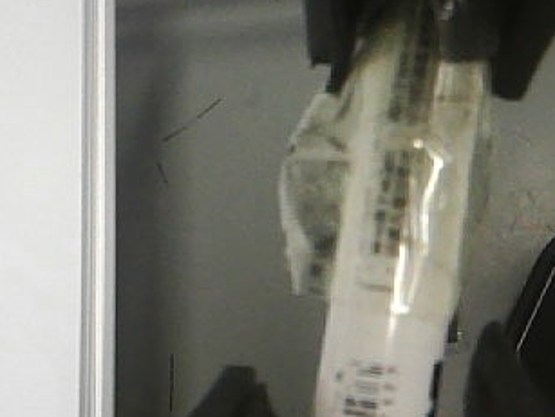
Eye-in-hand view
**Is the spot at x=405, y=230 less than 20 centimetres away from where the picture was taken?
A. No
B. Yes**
B. Yes

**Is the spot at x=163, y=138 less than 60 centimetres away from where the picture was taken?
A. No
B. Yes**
A. No

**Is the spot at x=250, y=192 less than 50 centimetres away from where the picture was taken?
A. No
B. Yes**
A. No

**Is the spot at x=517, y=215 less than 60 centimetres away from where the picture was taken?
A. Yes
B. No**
B. No

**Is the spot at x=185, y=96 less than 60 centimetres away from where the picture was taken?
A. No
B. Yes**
A. No

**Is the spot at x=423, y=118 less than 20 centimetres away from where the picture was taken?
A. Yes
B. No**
A. Yes

